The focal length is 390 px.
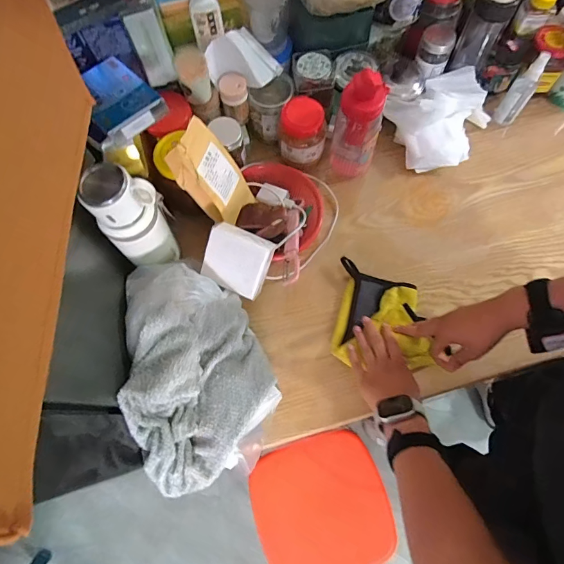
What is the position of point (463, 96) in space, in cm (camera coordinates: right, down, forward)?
(33.0, -33.7, 70.7)

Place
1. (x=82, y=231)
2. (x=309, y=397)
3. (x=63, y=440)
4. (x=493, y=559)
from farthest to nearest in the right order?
(x=309, y=397), (x=82, y=231), (x=63, y=440), (x=493, y=559)

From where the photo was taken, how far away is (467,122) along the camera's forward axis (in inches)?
29.78

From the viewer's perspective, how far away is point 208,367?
52.0 centimetres

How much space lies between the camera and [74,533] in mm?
1171

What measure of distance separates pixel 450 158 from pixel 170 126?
49.9 cm

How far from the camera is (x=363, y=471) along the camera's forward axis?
2.857 feet

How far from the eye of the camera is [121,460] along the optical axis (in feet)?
1.58

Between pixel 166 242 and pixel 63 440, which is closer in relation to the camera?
pixel 63 440

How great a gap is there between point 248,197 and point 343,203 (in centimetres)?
18.4

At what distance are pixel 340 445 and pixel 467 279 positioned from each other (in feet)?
1.56

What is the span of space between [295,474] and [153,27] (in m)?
0.86

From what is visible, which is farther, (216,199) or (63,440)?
(216,199)

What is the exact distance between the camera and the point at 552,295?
0.44 metres

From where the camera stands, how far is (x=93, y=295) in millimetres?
551

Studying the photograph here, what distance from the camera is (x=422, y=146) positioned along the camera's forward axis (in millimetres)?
690

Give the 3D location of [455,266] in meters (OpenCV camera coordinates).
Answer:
(0.301, -0.026, 0.674)

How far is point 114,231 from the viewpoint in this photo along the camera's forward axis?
0.52m

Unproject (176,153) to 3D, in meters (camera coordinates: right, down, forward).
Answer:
(-0.143, -0.174, 0.528)

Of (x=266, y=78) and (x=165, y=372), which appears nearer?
(x=165, y=372)

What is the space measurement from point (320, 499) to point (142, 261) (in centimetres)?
62.1

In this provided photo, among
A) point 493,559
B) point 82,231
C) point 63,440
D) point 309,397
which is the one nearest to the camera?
point 493,559

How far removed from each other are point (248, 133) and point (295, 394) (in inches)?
18.96
